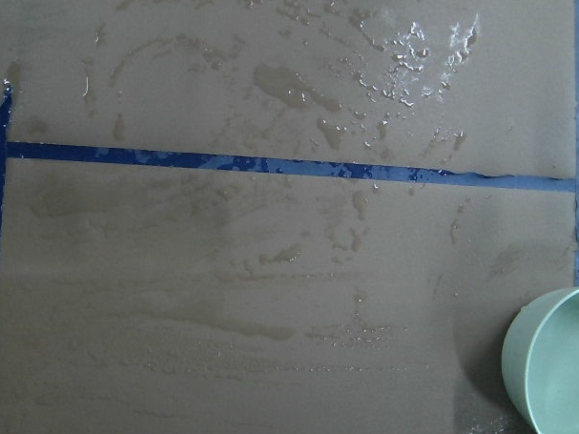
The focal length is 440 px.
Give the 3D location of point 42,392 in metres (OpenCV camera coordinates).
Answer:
(-0.154, 0.109, 0.273)

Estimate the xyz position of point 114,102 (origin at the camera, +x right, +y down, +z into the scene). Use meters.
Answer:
(-0.113, -0.074, 0.287)

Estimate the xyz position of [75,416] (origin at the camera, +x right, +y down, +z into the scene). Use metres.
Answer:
(-0.134, 0.125, 0.274)

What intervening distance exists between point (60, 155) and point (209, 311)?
0.14m

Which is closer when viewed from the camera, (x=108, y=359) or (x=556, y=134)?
(x=108, y=359)

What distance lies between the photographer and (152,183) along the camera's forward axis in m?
0.29

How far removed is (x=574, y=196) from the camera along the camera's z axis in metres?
0.32

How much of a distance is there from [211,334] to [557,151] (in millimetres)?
274

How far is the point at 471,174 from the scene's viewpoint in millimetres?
311

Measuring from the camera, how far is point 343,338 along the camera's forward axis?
296mm

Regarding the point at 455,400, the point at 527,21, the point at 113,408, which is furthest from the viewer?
the point at 527,21

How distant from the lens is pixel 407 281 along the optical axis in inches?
11.90

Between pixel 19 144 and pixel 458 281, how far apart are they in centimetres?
30.2

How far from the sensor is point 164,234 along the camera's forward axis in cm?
28.6

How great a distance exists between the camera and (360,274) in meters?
0.30

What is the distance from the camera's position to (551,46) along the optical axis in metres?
0.32

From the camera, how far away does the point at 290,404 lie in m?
0.29

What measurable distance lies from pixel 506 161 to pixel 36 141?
1.034 feet

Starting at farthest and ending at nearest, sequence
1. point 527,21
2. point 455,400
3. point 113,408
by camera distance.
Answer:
point 527,21, point 455,400, point 113,408

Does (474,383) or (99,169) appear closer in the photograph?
(99,169)

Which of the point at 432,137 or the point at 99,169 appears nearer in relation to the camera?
the point at 99,169

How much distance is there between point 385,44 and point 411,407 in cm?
24.9

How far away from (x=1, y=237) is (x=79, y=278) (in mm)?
54
